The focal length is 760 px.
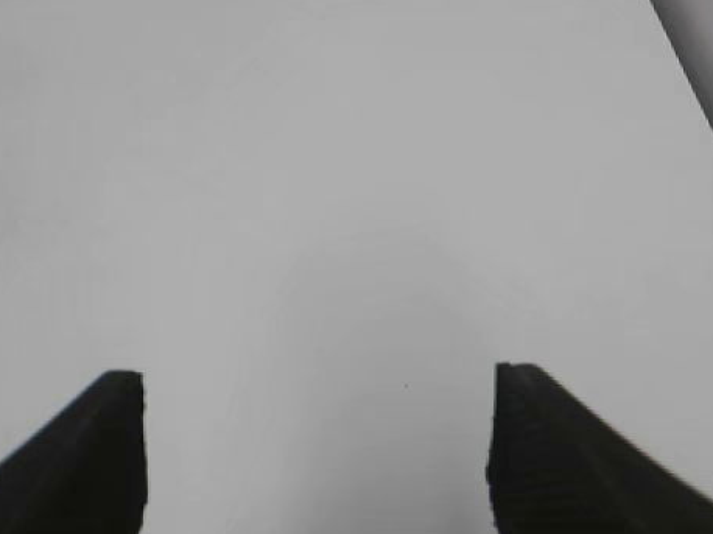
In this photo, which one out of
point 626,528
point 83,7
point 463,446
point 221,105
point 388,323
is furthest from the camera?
point 83,7

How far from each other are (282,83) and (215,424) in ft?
0.767

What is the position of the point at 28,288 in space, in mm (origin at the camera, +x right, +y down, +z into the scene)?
(-172, 11, 397)

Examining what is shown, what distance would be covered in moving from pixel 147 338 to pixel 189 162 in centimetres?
11.9

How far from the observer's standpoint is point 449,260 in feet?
1.340

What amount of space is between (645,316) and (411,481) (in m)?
0.148

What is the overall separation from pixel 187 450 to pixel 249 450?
2.9 centimetres

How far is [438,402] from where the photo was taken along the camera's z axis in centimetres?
36.2

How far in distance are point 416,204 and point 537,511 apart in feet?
1.104

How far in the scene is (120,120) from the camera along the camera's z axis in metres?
0.467

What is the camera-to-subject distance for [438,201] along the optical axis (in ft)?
1.418

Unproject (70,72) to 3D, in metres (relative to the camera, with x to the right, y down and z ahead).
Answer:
(-0.185, -0.126, 0.492)

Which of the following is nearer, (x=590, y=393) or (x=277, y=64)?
(x=590, y=393)

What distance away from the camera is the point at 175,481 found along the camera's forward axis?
33.9cm

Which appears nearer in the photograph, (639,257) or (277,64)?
(639,257)

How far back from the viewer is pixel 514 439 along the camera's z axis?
0.109 metres

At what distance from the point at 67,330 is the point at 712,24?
1.496 ft

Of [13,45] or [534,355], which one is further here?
[13,45]

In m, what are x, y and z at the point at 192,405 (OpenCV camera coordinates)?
(-0.078, 0.066, 0.360)

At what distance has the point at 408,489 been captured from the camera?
33.8 cm

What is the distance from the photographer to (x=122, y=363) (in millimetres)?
373

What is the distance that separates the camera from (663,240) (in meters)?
0.418

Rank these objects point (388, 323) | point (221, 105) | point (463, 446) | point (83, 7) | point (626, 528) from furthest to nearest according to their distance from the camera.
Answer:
1. point (83, 7)
2. point (221, 105)
3. point (388, 323)
4. point (463, 446)
5. point (626, 528)
